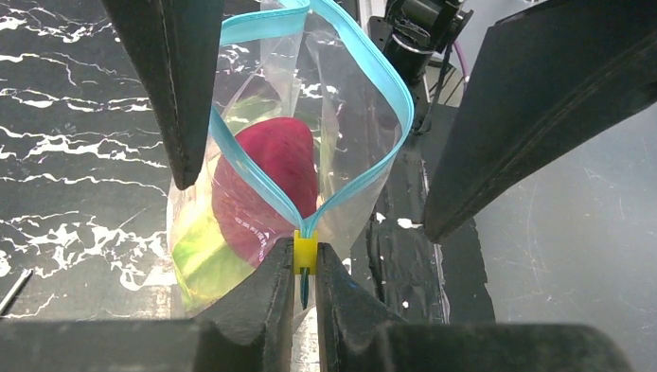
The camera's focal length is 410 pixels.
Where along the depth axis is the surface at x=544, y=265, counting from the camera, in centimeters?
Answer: Maybe 46.7 cm.
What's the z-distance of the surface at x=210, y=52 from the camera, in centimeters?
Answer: It's about 11.9 cm away.
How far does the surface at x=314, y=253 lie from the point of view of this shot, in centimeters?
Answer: 13.0 cm, roughly.
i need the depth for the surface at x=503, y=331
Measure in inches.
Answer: Somewhere near 1.3 in.
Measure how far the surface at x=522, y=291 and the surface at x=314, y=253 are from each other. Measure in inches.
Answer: Around 15.4 in, point to point.
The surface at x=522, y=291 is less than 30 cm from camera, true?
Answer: no
